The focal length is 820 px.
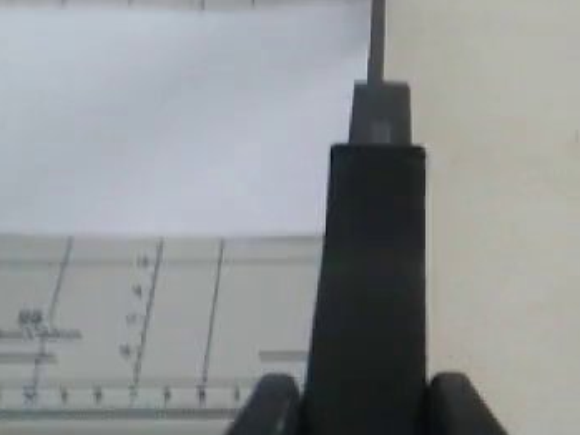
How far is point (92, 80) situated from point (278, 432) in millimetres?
246

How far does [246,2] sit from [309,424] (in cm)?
25.7

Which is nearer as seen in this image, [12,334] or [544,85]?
[12,334]

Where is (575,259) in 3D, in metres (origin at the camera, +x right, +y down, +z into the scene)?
(0.103, 0.015, 0.288)

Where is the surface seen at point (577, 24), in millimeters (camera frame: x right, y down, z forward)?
(127, -86, 353)

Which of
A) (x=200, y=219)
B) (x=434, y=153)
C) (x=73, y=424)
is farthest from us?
(x=434, y=153)

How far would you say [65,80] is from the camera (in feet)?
1.046

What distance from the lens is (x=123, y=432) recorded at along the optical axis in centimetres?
24.0

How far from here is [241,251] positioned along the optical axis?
0.264 meters

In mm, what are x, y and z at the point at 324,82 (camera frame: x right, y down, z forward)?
(13, -50, 301)

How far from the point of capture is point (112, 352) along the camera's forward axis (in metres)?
0.249

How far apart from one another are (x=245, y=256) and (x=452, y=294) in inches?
3.04

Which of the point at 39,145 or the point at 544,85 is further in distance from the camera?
the point at 544,85

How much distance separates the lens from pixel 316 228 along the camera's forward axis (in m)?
0.265

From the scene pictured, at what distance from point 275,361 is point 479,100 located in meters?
0.155

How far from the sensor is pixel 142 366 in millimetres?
245

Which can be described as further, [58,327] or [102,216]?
[102,216]

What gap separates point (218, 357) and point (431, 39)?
0.186 meters

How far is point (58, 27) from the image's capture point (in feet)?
1.104

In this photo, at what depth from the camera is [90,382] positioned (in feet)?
0.802

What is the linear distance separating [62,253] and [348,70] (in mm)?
119

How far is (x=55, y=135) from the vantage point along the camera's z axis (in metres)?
0.303

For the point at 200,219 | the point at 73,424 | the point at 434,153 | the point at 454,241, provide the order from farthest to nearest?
the point at 434,153 → the point at 454,241 → the point at 200,219 → the point at 73,424
